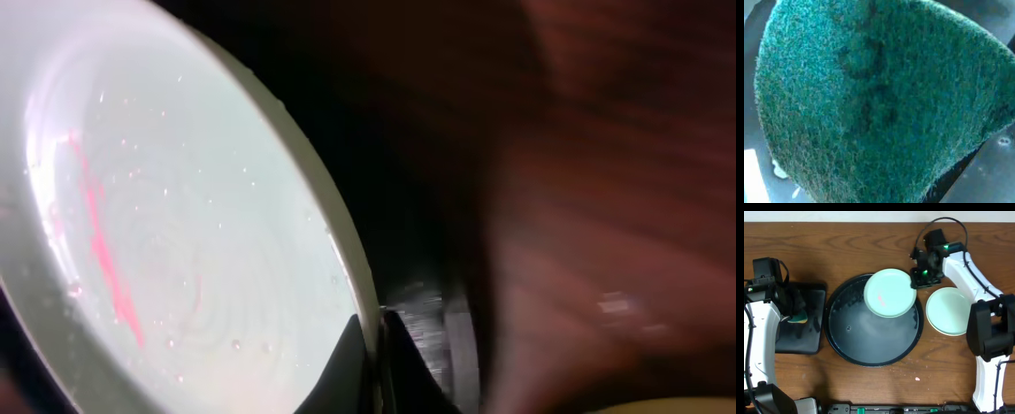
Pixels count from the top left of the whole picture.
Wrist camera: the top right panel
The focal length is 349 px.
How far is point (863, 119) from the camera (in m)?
0.070
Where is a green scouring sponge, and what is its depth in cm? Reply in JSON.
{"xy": [882, 103], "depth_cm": 7.1}
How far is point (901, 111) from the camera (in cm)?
7.1
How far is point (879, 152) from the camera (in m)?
0.070
